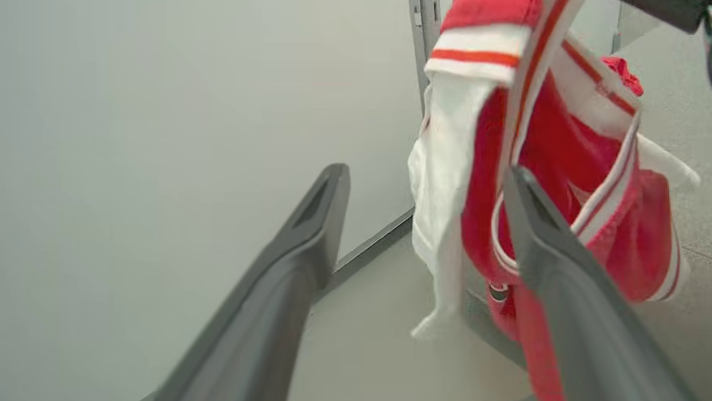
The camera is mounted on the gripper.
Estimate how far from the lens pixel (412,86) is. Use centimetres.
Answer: 72.2
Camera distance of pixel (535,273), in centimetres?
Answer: 8.0
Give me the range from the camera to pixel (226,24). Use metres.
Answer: 0.497
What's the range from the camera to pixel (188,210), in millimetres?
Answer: 571
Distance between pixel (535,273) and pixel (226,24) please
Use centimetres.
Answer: 52.3
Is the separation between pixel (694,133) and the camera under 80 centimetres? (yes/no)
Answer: Yes.
